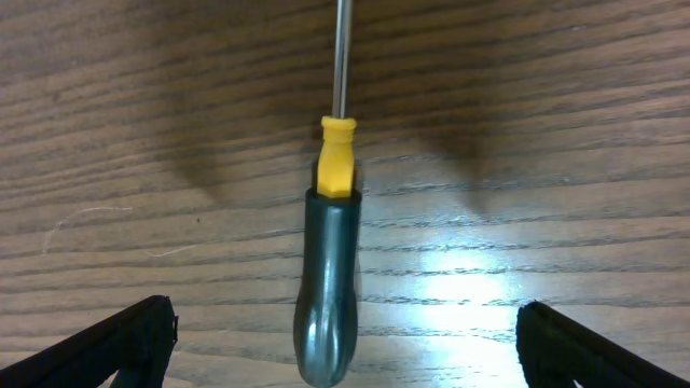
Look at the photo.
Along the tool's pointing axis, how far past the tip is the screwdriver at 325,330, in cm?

The screwdriver at 325,330: 1.7 centimeters.

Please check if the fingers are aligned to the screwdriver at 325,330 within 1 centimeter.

Nope

